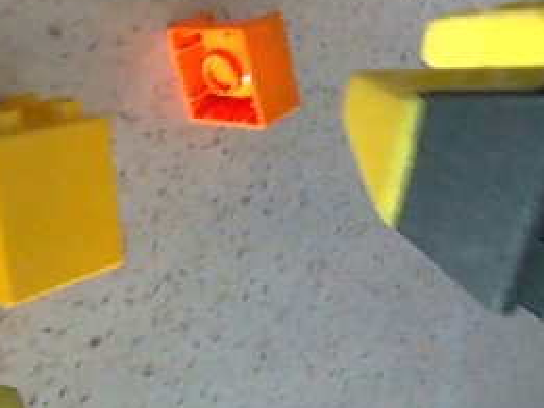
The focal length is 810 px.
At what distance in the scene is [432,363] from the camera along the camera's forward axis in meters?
0.41

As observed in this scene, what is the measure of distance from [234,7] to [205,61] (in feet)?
0.11

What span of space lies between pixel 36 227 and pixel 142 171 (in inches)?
2.53

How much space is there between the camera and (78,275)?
0.677 feet

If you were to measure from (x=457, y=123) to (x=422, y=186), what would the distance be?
1.9cm

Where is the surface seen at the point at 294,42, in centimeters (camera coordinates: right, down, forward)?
(0.9, -6.0, 30.0)

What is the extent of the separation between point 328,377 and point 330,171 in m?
0.09

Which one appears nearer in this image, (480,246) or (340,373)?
(480,246)

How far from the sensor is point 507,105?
16.9cm

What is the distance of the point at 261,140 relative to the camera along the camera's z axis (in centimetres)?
29.4

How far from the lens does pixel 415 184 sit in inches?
7.46

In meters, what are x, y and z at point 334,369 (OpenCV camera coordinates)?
(0.027, 0.069, 0.346)

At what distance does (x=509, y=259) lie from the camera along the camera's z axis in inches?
7.19

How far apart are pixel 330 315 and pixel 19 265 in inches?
6.63

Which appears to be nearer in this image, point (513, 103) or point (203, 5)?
point (513, 103)

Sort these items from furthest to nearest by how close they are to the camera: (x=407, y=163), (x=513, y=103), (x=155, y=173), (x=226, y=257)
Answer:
(x=226, y=257)
(x=155, y=173)
(x=407, y=163)
(x=513, y=103)

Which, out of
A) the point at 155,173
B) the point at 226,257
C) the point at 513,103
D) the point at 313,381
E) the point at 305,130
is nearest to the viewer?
the point at 513,103

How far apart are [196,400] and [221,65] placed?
115 millimetres

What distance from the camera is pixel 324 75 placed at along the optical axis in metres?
0.32

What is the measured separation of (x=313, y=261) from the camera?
1.071 ft

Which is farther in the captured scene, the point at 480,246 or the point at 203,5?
the point at 203,5

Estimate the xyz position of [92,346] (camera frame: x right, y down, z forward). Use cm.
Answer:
(-5.1, 4.1, 25.3)

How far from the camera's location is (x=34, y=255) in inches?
7.76
